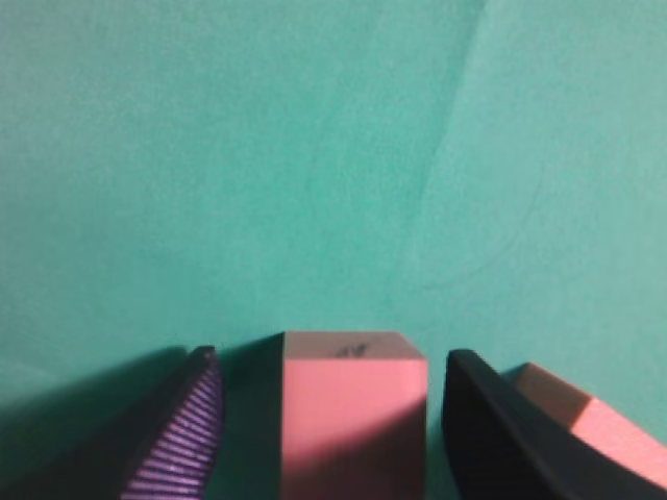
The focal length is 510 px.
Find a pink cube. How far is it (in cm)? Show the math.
Position in the image: (352, 384)
Opposite edges: (283, 415), (425, 417)
Span in the image = sqrt((425 - 283)**2 + (417 - 415)**2) = 142 px
True span ~ 2.9 cm
Depth = focal length * true span / span in the image = 510 * 2.9 / 142 = 10.4 cm
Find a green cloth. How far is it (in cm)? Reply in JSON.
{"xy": [230, 172], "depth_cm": 13.3}
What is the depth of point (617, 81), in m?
0.141
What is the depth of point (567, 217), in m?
0.139
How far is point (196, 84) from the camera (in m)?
0.132
